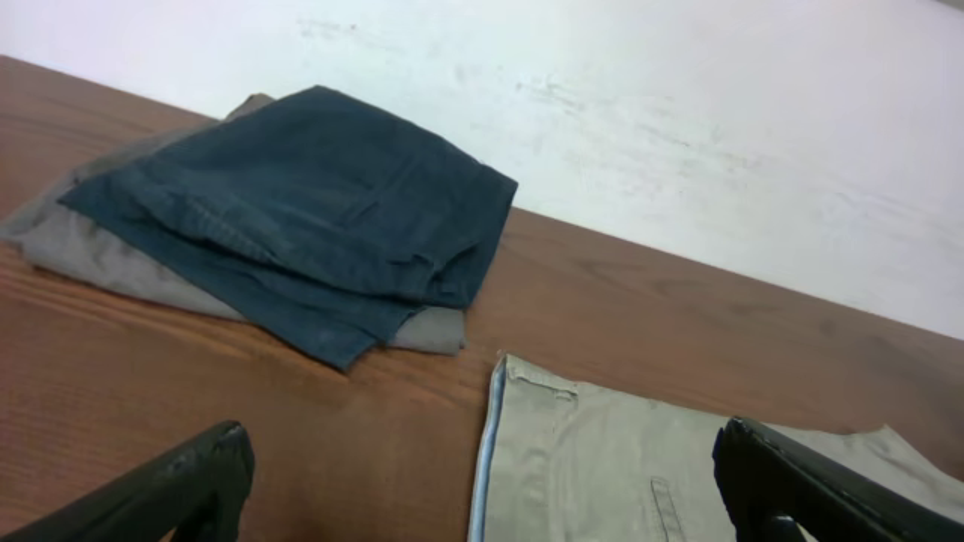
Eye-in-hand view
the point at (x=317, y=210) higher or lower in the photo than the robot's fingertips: higher
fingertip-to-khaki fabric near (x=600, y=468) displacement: right 0.074 meters, down 0.180 meters, forward 0.156 meters
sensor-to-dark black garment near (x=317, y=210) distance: 0.394 meters
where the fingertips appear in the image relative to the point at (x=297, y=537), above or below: above
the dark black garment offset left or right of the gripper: left 0.136 meters
